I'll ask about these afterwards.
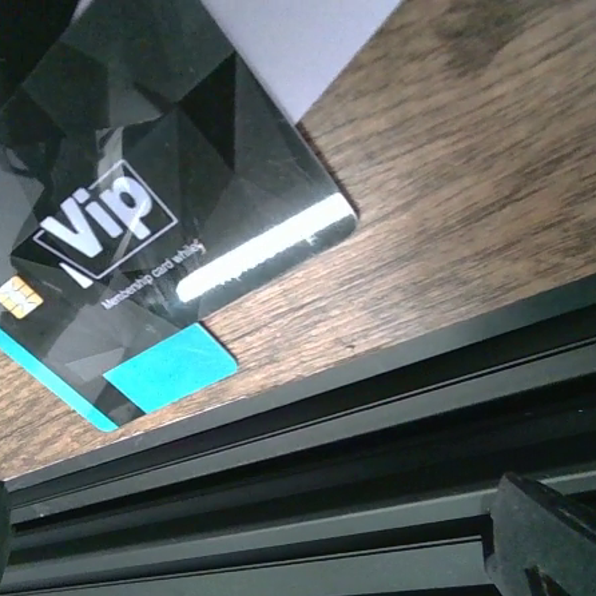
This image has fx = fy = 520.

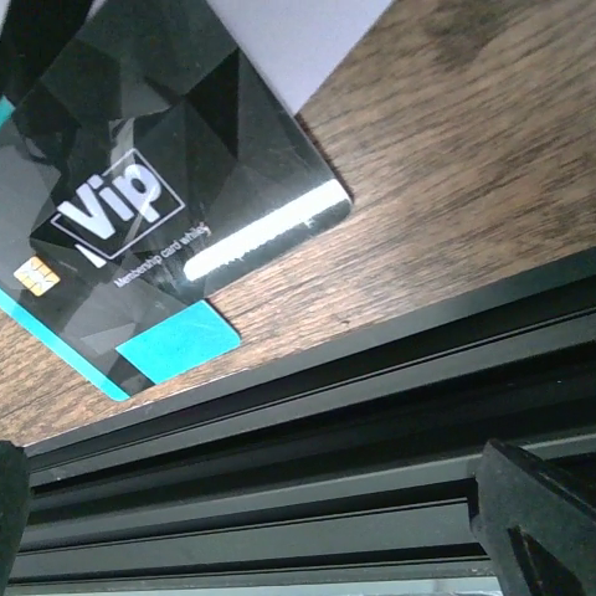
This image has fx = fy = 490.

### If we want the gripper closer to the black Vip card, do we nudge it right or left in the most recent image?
Left.

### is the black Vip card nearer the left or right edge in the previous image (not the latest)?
Left.

